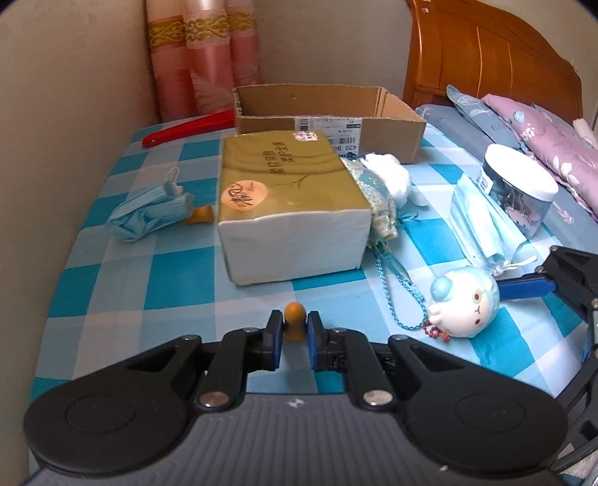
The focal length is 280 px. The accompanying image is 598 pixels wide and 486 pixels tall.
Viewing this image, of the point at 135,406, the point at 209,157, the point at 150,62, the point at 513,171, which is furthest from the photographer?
the point at 150,62

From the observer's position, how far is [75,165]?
0.236 m

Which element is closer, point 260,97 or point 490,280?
point 490,280

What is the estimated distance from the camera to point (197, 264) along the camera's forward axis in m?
0.214

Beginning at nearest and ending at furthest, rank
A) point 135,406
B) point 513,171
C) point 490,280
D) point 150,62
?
point 135,406, point 490,280, point 513,171, point 150,62

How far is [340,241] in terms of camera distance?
0.601 ft

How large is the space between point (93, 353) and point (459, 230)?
1.053 feet

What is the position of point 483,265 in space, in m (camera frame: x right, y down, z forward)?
(0.161, 0.012, 0.200)

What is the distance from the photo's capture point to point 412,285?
19.9 cm

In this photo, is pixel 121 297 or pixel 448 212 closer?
pixel 121 297

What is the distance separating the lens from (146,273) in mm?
205

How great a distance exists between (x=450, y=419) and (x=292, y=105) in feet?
1.367

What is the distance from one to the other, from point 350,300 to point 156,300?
0.466 feet

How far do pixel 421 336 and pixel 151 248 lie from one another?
0.227 m

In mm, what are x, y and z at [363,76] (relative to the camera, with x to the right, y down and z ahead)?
(302, -784, 1044)

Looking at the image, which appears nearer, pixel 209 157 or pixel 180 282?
pixel 180 282

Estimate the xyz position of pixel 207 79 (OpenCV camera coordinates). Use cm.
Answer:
(-17.6, -34.4, 45.9)

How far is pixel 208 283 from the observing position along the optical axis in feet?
0.655

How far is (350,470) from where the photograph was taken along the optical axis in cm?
3.7

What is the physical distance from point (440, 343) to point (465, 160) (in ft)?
1.107

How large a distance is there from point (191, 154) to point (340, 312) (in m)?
0.293

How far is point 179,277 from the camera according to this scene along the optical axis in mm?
203

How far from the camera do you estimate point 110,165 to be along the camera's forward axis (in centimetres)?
32.8
